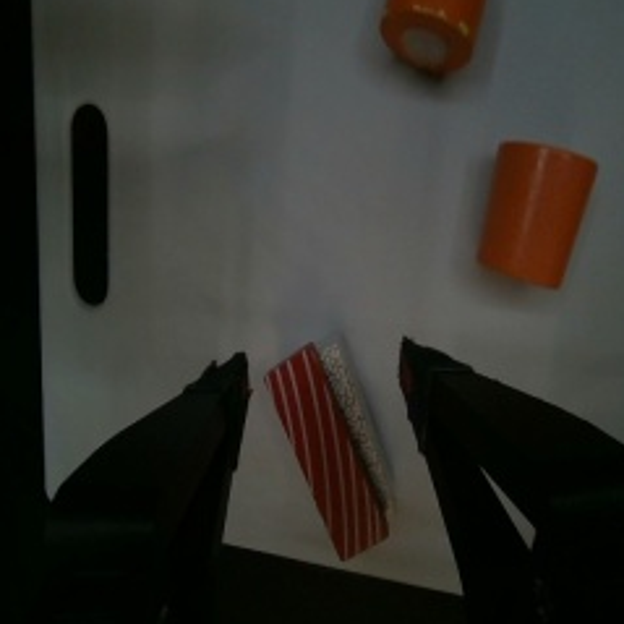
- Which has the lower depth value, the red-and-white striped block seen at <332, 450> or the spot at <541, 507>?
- The spot at <541, 507>
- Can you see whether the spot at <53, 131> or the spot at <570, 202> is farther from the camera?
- The spot at <53, 131>
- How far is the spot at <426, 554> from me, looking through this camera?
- 220 mm
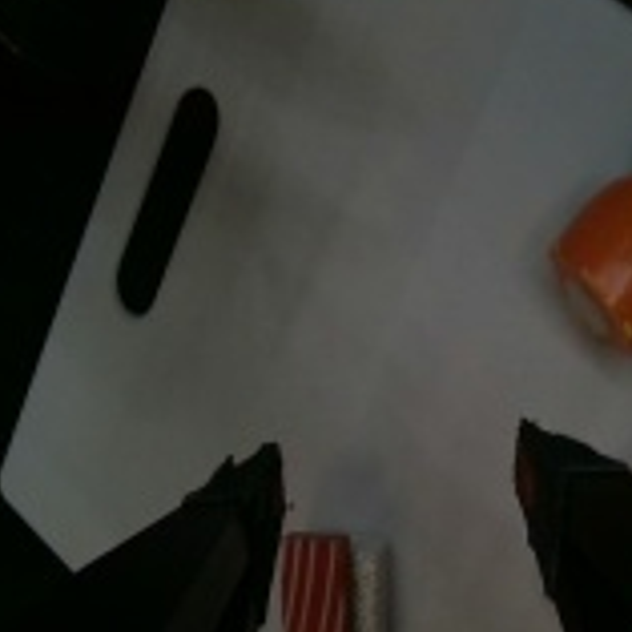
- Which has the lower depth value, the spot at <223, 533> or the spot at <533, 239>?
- The spot at <223, 533>
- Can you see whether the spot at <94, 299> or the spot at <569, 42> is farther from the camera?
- The spot at <94, 299>
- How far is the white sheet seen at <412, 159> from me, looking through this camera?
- 249 mm
